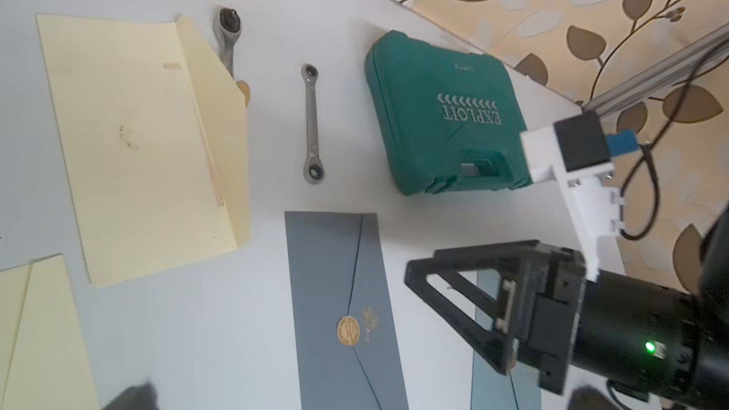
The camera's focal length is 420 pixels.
As seen from the camera, a string stretched from the gripper to the wrench at column 316, row 173 would run in which direction, right or left?

left

Sorting by position in the frame with the highest in the image listed first, which of the wrench at column 316, row 173 or the round gold seal at column 349, row 327 comes first?

the wrench

